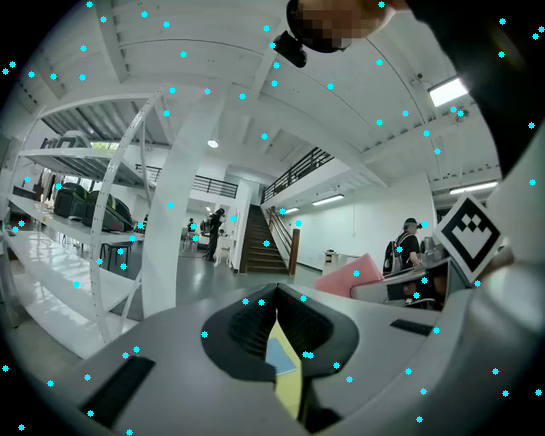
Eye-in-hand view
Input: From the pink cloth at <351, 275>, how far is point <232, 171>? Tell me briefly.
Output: Roughly 6.71 m in a straight line.
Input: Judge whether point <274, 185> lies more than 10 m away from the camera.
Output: nope
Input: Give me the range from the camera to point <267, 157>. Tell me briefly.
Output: The depth is 5.89 m.
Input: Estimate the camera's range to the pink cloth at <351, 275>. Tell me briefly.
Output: About 0.17 m.
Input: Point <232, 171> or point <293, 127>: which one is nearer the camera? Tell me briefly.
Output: The nearer one is point <293, 127>.
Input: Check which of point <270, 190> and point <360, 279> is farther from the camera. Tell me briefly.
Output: I think point <270, 190>.
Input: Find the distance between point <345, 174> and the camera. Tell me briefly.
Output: 2.33 m or so.
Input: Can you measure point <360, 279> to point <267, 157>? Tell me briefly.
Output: My estimate is 6.56 m.
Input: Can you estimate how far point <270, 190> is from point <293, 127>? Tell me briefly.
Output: The distance is about 4.52 m.
